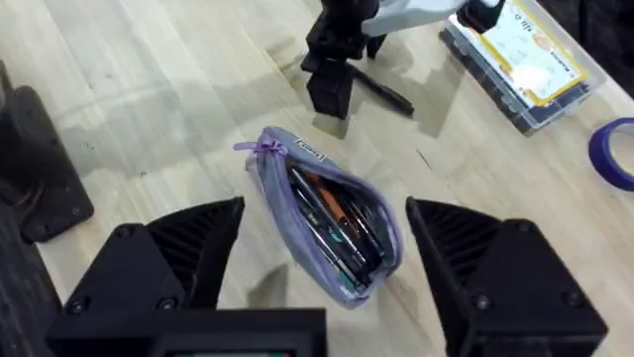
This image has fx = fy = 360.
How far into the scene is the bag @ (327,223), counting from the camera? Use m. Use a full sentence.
The picture puts the bag @ (327,223) at a depth of 0.42 metres.
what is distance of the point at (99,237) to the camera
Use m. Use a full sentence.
The camera sees the point at (99,237) at a depth of 0.43 metres.
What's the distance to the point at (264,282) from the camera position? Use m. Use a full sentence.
Measured from the camera, the point at (264,282) is 0.42 metres away.
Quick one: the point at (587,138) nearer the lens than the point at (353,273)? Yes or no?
no
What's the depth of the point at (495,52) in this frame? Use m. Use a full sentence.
From the viewpoint of this photo, the point at (495,52) is 0.49 metres away.
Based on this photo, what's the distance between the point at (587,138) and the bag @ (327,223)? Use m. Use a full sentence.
The direct distance between the point at (587,138) and the bag @ (327,223) works out to 0.38 metres.
